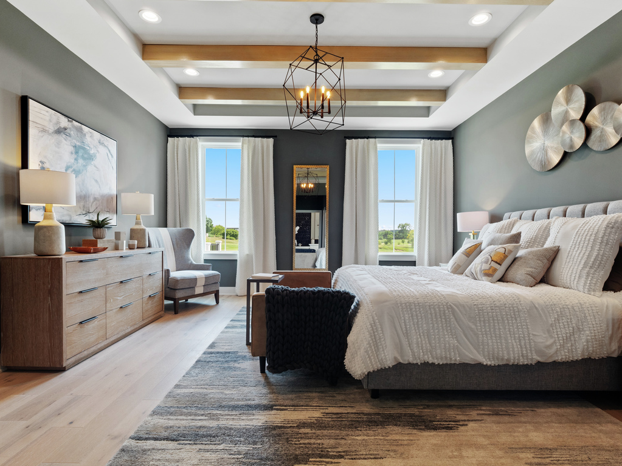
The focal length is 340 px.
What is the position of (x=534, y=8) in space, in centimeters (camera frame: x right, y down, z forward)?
(173, -174, 264)

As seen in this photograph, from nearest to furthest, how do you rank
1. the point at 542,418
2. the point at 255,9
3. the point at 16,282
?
the point at 542,418 → the point at 16,282 → the point at 255,9

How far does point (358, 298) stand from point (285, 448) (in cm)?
96

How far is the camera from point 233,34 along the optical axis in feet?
10.4

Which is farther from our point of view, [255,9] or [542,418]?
[255,9]

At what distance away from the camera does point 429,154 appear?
5.32 meters

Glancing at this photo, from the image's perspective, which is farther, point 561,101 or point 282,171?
point 282,171

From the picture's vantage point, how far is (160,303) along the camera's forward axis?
12.9 feet

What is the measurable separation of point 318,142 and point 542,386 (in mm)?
4313

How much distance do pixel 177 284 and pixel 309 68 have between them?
2907 mm

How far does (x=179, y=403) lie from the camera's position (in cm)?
193

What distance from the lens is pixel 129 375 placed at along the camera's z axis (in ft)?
7.59

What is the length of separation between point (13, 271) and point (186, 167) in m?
3.25

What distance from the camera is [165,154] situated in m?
5.26

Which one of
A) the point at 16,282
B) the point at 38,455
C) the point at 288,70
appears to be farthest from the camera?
the point at 288,70

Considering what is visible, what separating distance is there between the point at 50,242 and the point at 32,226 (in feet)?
1.50

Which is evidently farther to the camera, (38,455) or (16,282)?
(16,282)

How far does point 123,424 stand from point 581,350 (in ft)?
8.13

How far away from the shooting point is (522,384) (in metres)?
1.97

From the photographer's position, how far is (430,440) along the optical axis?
1.61 meters

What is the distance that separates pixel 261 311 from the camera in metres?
2.26

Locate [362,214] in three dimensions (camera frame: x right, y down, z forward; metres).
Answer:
(0.79, -0.30, 5.30)

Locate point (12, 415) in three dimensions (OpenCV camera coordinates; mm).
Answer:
(-1592, 975, 1793)
